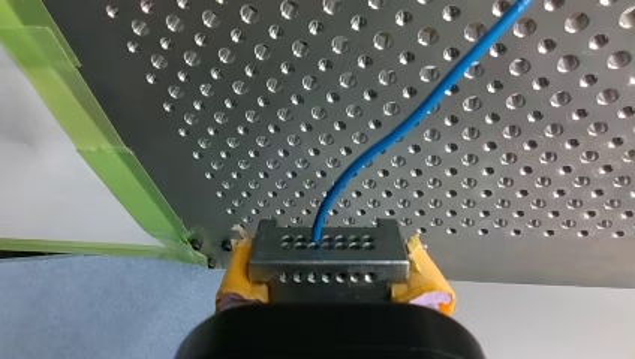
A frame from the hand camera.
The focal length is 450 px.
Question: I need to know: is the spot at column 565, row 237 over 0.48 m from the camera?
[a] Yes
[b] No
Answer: [b]

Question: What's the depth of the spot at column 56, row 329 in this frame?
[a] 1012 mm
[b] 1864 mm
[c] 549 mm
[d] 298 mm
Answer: [c]

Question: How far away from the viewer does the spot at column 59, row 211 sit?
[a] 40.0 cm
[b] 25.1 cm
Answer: [a]

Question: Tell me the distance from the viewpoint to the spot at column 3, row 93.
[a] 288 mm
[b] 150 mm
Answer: [a]

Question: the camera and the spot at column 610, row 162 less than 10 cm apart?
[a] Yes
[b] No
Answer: [b]

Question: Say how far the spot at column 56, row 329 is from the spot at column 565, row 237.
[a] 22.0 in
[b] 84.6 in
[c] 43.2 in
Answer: [a]

